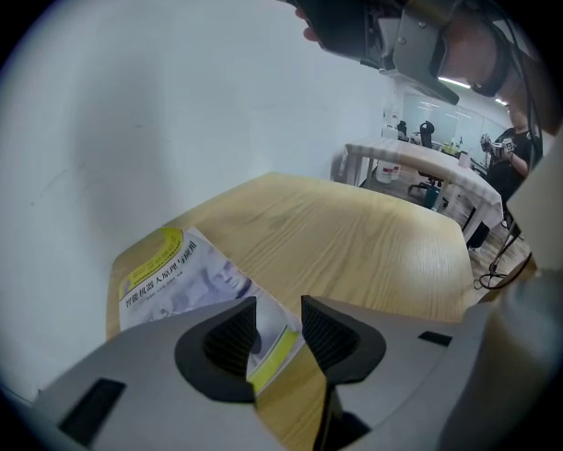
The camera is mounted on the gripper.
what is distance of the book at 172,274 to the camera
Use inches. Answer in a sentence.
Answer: The estimated depth of the book at 172,274 from the camera is 6.6 in.
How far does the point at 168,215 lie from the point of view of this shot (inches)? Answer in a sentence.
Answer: The camera is separated from the point at 168,215 by 13.0 in.
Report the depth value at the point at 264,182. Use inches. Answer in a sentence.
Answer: The camera is separated from the point at 264,182 by 18.2 in.
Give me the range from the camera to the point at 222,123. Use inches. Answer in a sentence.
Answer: The photo places the point at 222,123 at a depth of 13.5 in.
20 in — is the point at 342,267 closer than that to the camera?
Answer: Yes
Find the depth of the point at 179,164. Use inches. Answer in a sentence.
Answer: The camera's distance to the point at 179,164 comes out to 12.1 in.
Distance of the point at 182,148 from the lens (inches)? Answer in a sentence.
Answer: Looking through the camera, the point at 182,148 is about 11.7 in away.
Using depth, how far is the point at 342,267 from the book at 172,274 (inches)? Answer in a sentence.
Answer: Between the point at 342,267 and the book at 172,274, the distance is 9.6 in.
